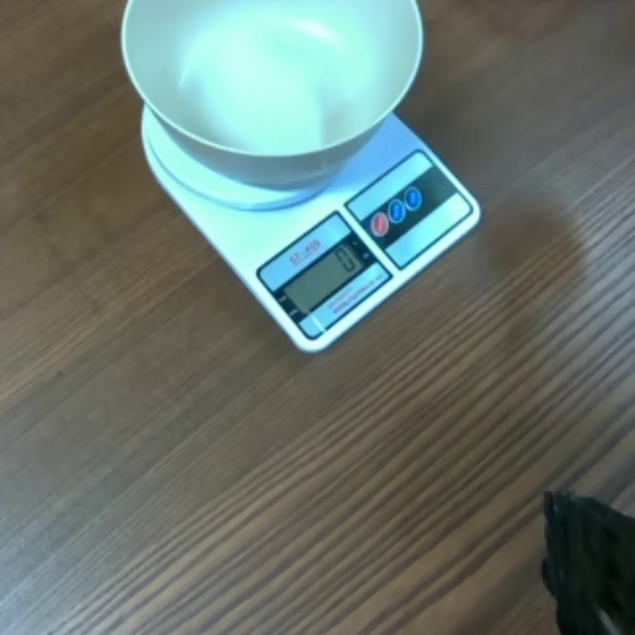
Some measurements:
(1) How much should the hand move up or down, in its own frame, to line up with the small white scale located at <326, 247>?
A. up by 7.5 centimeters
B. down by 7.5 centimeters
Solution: B
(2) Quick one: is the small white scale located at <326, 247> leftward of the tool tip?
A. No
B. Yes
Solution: A
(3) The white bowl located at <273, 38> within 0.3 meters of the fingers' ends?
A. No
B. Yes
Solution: A
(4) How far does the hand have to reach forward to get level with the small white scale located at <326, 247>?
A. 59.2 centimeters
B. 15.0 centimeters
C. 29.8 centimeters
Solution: C
